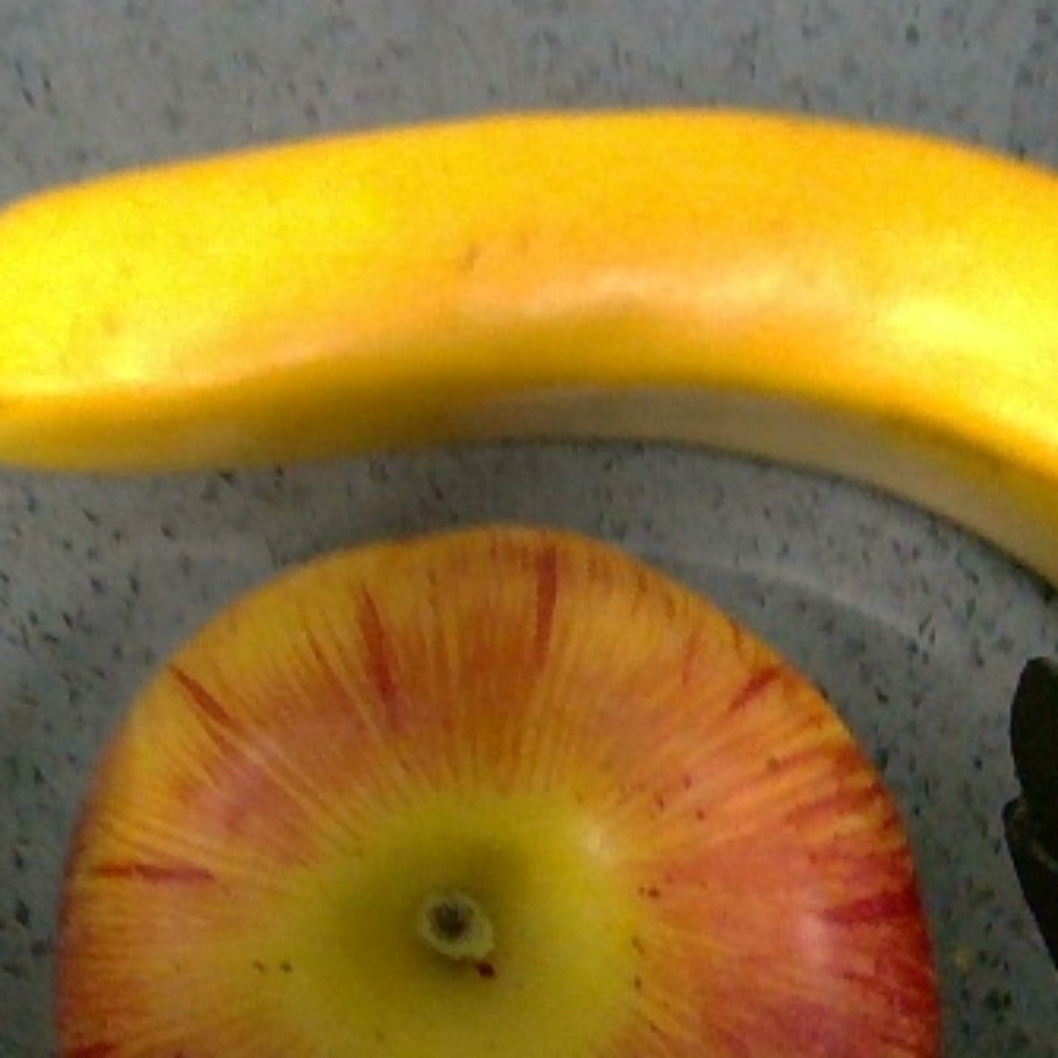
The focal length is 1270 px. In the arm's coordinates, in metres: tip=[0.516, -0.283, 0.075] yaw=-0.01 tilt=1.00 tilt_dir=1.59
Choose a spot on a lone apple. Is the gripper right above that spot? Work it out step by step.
Lone apple: pixel (491, 892)
Going straight down, the gripper lands at: (456, 684)
Gap right in the picture ≈ 0.001 m
Gap up in the picture ≈ -0.017 m
Picture right, in the arm's axes = (cos(yaw), sin(yaw)) = (cos(-0.01), sin(-0.01)) = (1.000, -0.010)
Picture up, in the arm's axes = (-sin(yaw), cos(yaw)) = (0.010, 1.000)
Move = gap right × picture right + gap up × picture up = 0.001 × (1.000, -0.010) + (-0.017) × (0.010, 1.000) = (0.001, -0.017) m
Goal = tip + move = (0.516, -0.283) + (0.001, -0.017) = (0.517, -0.300) m
Distance to move = √(0.001² + (-0.017)²) = 0.017 m
Lined up (within 0.02 m)? 0.017 < 0.02, so yes
